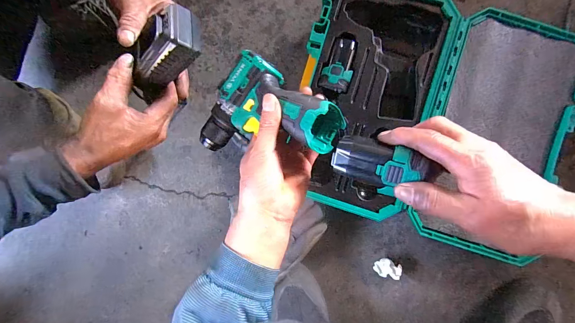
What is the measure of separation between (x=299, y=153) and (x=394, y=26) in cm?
31.6

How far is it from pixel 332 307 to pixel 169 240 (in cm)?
34.1

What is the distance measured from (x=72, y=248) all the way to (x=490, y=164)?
75.2cm

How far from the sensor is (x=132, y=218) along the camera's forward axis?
23.51 inches

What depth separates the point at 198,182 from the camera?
585 millimetres

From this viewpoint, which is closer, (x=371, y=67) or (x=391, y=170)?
(x=391, y=170)

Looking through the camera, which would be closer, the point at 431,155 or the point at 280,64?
the point at 431,155

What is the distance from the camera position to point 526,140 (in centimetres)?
48.4

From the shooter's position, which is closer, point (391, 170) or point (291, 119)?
point (391, 170)

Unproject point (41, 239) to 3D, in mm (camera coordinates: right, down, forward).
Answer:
(-522, 165, 621)

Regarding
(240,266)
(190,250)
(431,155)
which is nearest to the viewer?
(431,155)

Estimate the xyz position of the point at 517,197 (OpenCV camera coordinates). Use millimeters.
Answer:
(174, 27, 221)

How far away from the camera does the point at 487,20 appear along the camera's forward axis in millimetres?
480

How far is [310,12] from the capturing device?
1.880 feet

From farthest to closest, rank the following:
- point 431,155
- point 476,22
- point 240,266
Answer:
point 476,22 → point 240,266 → point 431,155

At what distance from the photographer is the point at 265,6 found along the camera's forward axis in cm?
57.8

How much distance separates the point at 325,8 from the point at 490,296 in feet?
1.842

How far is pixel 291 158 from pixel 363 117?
19.8cm

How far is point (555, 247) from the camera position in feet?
0.710

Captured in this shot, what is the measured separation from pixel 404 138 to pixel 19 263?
2.652ft

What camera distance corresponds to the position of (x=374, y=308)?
536 mm

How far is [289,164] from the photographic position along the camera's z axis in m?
0.350

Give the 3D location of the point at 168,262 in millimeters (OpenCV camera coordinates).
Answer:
(-239, 203, 589)
